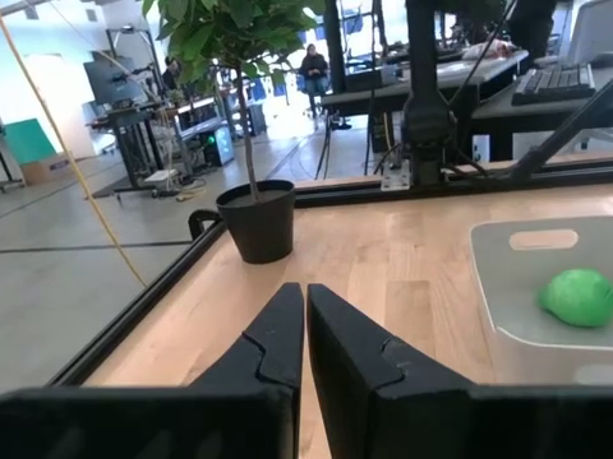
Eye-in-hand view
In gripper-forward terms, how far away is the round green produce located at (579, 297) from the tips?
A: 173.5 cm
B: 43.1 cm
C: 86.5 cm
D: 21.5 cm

D: 21.5 cm

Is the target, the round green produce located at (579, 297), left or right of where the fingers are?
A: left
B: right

B: right

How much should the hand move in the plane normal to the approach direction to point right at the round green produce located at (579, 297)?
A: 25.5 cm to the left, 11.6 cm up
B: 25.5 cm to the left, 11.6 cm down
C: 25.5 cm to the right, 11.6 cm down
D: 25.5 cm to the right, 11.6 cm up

C: 25.5 cm to the right, 11.6 cm down

